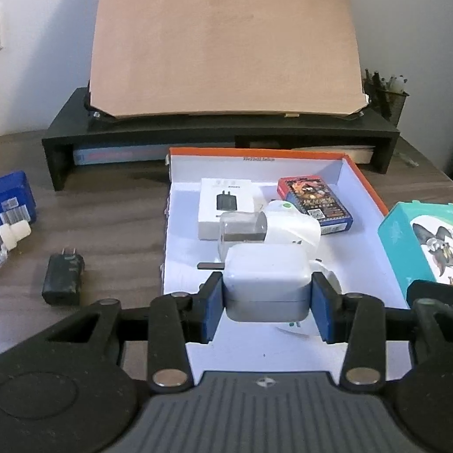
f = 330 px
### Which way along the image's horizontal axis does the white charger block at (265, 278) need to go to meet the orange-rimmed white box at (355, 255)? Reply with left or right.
Right.

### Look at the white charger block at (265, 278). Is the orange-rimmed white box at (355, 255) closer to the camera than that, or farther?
Farther.

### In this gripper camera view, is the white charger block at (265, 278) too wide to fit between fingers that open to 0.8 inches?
Yes.

